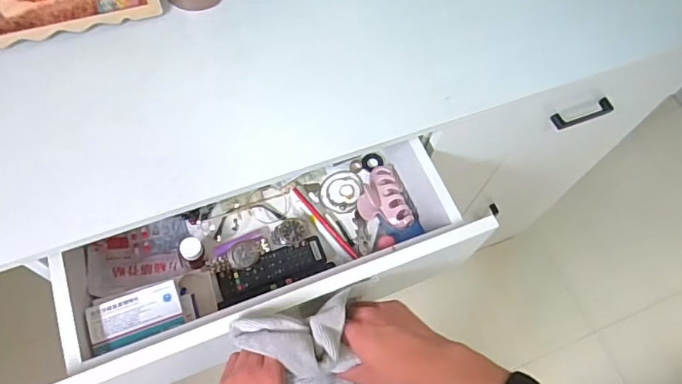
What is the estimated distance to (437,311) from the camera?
1619mm

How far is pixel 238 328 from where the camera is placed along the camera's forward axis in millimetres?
508

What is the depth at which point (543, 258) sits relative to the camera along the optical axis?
5.181ft

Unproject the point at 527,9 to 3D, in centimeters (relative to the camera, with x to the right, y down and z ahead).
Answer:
(30.0, -29.4, 79.5)

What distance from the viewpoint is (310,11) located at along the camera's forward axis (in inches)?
29.09

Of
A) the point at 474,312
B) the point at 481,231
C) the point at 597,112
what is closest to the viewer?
the point at 481,231

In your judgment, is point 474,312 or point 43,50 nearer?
point 43,50

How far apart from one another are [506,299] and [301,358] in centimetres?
123.9

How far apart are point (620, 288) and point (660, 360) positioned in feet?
0.754

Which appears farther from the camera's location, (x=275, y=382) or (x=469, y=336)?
(x=469, y=336)

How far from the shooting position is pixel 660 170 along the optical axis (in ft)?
5.985

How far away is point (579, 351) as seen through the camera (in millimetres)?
1512

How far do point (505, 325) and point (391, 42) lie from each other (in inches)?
44.65

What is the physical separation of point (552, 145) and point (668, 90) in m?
0.300

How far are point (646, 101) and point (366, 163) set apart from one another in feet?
2.048

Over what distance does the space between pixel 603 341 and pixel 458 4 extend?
4.016ft

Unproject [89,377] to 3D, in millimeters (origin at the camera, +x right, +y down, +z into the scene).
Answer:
(-257, 189, 503)

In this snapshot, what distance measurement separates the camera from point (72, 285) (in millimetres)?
586

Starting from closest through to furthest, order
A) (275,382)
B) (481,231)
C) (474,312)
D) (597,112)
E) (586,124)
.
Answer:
1. (275,382)
2. (481,231)
3. (597,112)
4. (586,124)
5. (474,312)

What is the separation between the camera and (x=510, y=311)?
1.559 meters

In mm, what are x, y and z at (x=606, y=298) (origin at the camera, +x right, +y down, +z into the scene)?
(833, 334, 1552)

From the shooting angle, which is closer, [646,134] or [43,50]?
[43,50]

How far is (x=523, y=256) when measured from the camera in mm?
1558
